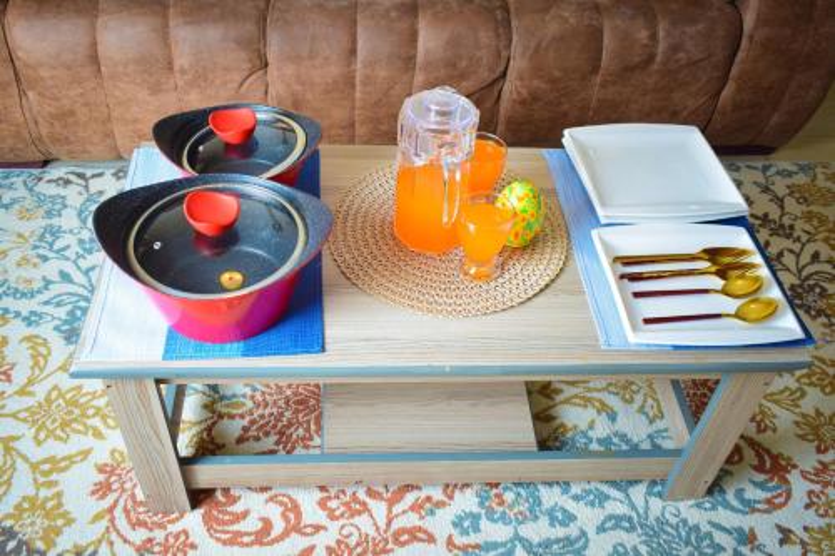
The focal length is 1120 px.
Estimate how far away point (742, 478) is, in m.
1.841
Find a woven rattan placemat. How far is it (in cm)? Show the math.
Pixel: (430, 272)
Edge pixels: (331, 237), (551, 279)
Apparent size = sqrt((551 - 331)^2 + (279 - 237)^2) = 224 px
Physical size: about 32.6 cm
Depth = focal length * physical size / apparent size = 1120 * 32.6 / 224 = 163.0 cm
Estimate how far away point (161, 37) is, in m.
2.097
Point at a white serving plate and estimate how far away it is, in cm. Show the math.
Pixel: (687, 303)
Edge pixels: (595, 246), (800, 338)
Apparent size = sqrt((800 - 595)^2 + (338 - 246)^2) = 225 px
Physical size: about 32.0 cm
Depth = focal length * physical size / apparent size = 1120 * 32.0 / 225 = 159.3 cm
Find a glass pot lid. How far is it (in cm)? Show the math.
Pixel: (217, 254)
Edge pixels: (127, 257), (306, 232)
Apparent size = sqrt((306 - 127)^2 + (257 - 232)^2) = 181 px
Physical size: about 23.6 cm
Depth = focal length * physical size / apparent size = 1120 * 23.6 / 181 = 146.0 cm
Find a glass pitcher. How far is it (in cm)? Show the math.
Pixel: (433, 167)
Edge pixels: (423, 251), (443, 87)
Apparent size = sqrt((443 - 423)^2 + (251 - 87)^2) = 165 px
Physical size: about 23.3 cm
Depth = focal length * physical size / apparent size = 1120 * 23.3 / 165 = 158.2 cm
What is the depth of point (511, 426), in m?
1.824
